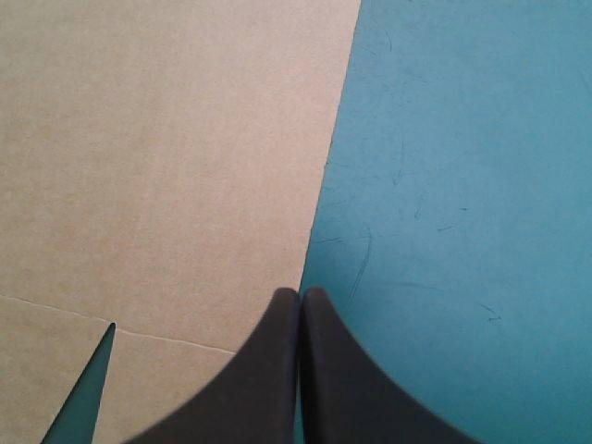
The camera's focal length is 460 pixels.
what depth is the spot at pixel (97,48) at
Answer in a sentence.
The distance between the lens and the spot at pixel (97,48) is 28.2 centimetres.
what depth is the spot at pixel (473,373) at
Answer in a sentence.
The distance between the lens and the spot at pixel (473,373) is 25.9 centimetres.
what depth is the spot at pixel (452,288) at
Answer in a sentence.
The distance between the lens and the spot at pixel (452,288) is 26.4 centimetres.
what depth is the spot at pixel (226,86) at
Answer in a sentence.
The distance between the lens and the spot at pixel (226,86) is 27.8 centimetres.
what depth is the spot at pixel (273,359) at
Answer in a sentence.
The distance between the lens and the spot at pixel (273,359) is 8.4 centimetres.
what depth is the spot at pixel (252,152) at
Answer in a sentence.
The distance between the lens and the spot at pixel (252,152) is 27.4 centimetres.
